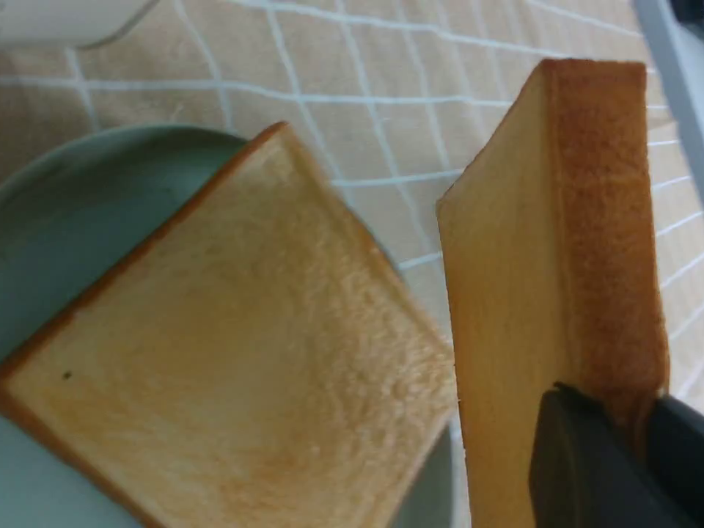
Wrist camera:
the spot at <512, 325> depth (from camera) (cm): 14.9
camera depth of the spot at <554, 276> (cm): 12.2
Euclidean distance the spot at <219, 307> to the spot at <554, 276> (cm): 10.0
the spot at <220, 167> distance from viewpoint (cm): 20.3
the spot at <219, 307> vs the spot at <635, 364> nearer: spot at <635, 364>
extra camera distance the spot at <405, 67> compared to the spot at <64, 342> (cm): 18.3
